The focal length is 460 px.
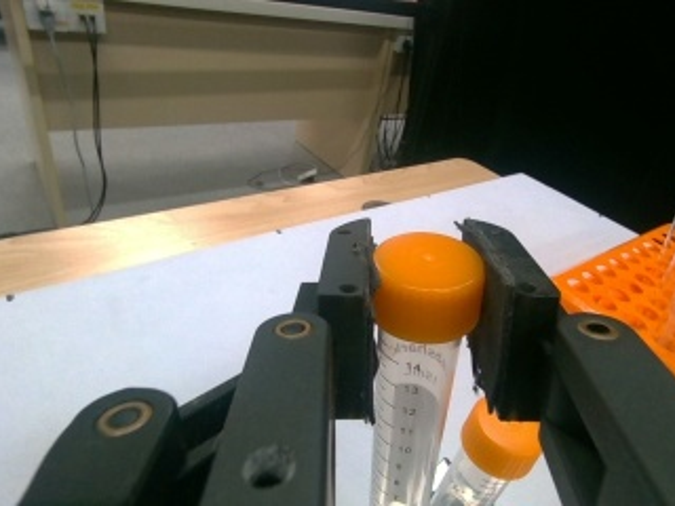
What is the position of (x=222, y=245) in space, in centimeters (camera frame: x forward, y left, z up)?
(39.2, 9.5, 0.6)

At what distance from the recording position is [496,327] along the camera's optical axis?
81 mm

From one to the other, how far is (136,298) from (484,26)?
1336 millimetres

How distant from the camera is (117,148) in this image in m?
1.914

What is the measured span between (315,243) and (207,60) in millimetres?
1266

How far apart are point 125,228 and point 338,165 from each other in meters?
1.758

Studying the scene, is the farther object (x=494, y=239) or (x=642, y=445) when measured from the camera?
(x=494, y=239)

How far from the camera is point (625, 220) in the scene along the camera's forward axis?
1.071 metres

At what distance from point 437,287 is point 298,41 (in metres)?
1.665

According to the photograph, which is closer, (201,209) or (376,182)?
(201,209)

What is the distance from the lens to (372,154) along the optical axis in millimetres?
1964

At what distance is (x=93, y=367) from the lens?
274 millimetres

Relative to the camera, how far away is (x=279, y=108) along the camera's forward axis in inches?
66.93

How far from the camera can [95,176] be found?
4.873ft

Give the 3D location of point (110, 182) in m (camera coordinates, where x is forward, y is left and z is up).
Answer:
(1.724, 0.819, 0.257)

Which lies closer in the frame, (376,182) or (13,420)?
(13,420)

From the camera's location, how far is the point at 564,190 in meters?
1.224
